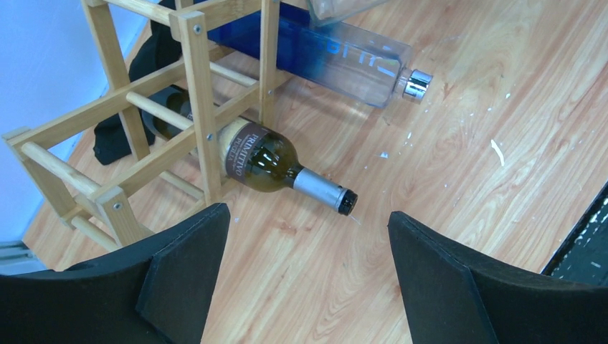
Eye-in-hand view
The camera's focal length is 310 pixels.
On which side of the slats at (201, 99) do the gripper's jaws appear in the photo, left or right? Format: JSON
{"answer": "right"}
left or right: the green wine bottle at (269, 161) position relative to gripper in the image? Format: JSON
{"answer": "left"}
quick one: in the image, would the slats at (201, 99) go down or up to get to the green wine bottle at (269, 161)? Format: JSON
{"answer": "down"}
